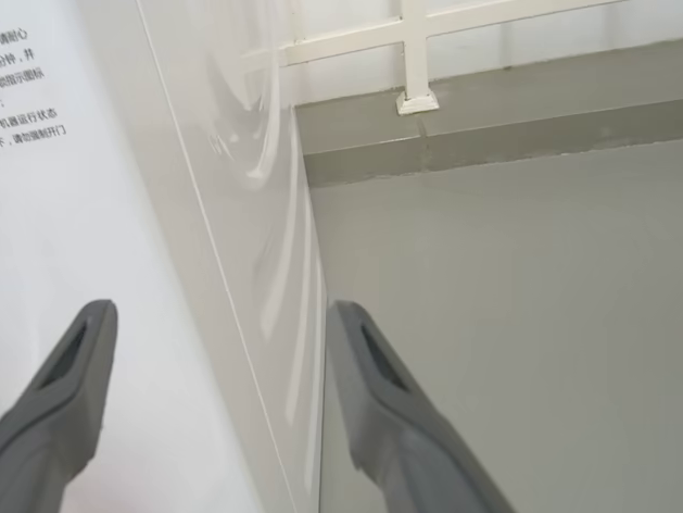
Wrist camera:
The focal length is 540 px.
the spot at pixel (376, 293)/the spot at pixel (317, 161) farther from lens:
the spot at pixel (317, 161)
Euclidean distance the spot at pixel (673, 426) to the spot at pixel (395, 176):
0.54 meters
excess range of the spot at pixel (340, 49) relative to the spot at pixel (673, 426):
0.37 meters
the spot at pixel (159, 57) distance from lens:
0.20 meters
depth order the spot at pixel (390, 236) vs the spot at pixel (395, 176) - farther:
the spot at pixel (395, 176)
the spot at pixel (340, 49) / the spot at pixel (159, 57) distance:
0.79 meters
